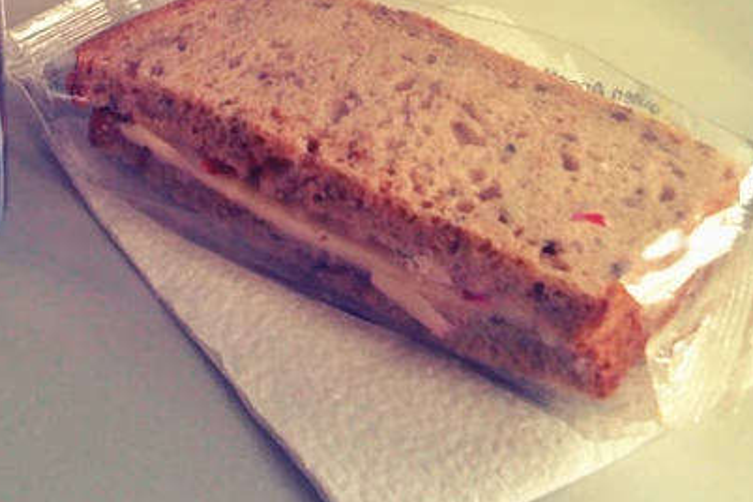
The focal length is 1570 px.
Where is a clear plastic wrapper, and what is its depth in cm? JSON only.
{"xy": [654, 274], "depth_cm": 29.1}
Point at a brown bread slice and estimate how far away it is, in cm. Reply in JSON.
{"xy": [401, 171], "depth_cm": 30.2}
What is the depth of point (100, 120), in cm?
32.9
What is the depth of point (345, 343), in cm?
29.4
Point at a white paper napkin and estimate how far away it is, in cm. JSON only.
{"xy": [407, 398], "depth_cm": 28.5}
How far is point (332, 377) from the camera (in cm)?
28.7
